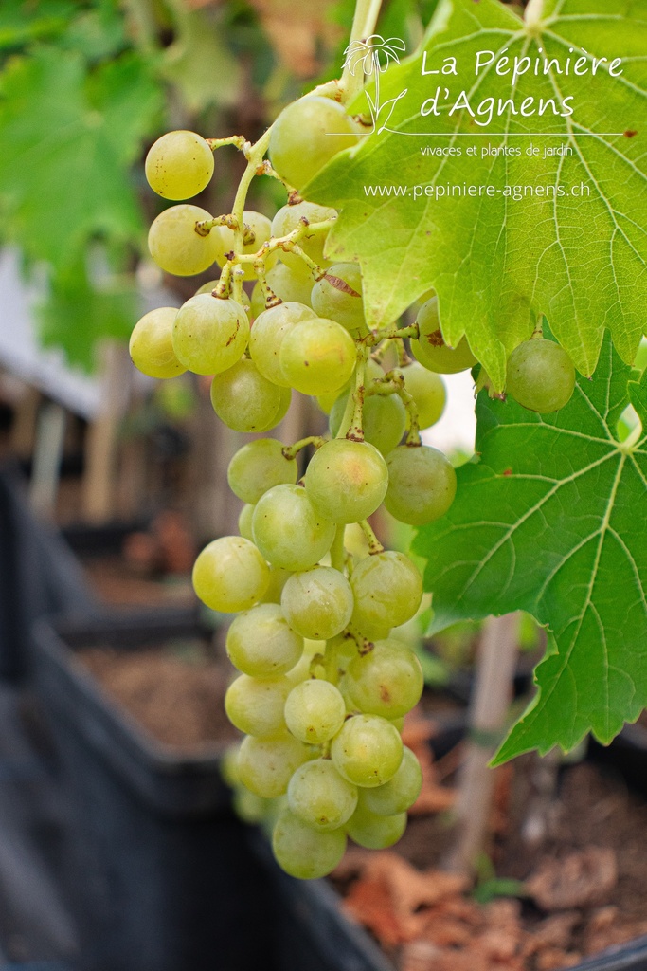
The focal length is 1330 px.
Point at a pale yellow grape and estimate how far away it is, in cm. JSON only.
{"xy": [209, 334], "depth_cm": 29.5}
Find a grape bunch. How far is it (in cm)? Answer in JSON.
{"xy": [298, 507], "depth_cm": 31.0}
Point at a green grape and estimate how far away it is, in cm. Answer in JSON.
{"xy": [310, 137], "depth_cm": 27.1}
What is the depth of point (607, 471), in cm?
34.3
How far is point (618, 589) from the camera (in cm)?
34.3
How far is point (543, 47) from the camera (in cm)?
28.7
